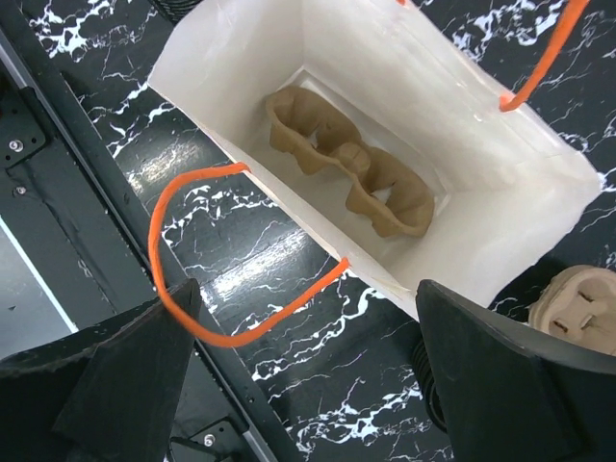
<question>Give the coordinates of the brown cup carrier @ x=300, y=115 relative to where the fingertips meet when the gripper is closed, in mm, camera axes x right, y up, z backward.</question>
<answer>-11, 157, -284</answer>
